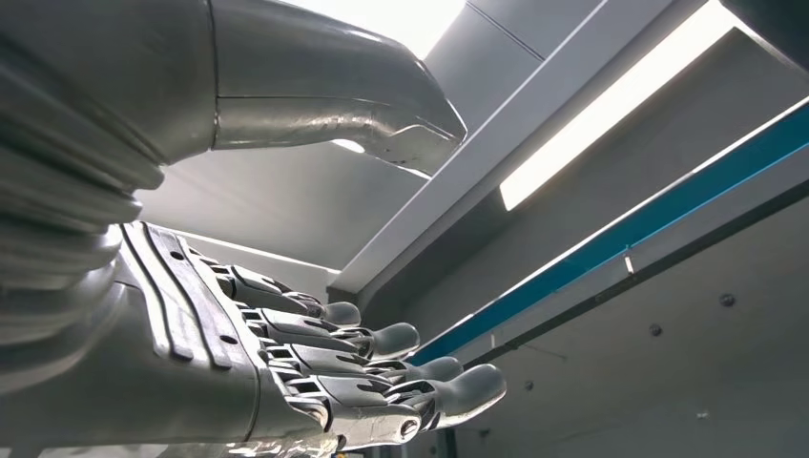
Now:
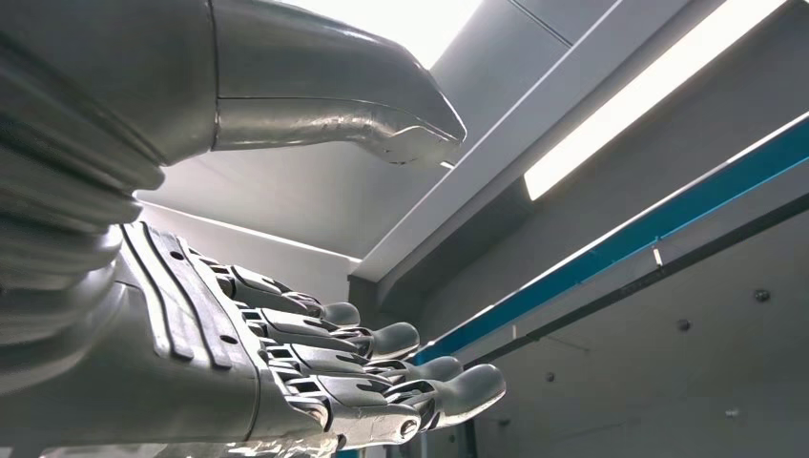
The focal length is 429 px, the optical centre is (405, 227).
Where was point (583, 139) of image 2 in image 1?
[556, 151]
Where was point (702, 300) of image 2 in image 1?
[672, 305]
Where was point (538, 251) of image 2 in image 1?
[515, 260]
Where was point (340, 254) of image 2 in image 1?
[318, 266]
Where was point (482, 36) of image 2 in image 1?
[457, 50]
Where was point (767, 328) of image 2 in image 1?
[733, 332]
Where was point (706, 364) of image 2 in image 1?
[677, 368]
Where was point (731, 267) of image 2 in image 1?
[698, 273]
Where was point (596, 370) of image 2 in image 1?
[573, 377]
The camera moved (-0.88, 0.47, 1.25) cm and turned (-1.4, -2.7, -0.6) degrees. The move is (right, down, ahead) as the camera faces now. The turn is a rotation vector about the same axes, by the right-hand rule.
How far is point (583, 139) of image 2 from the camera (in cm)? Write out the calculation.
In image 1: (556, 151)
Lens distortion: small
Corrected for the turn = (556, 151) rotated by (1.4, 2.7, 0.6) degrees = (581, 140)
Shift in x = 581 - 583 = -2 px, too small to triangulate
Estimated depth: about 203.4 cm
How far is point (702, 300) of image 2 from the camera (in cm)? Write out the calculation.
In image 1: (672, 305)
Lens distortion: small
Corrected for the turn = (672, 305) rotated by (1.4, 2.7, 0.6) degrees = (699, 299)
Shift in x = 699 - 702 = -3 px, too small to triangulate
Estimated depth: about 223.5 cm
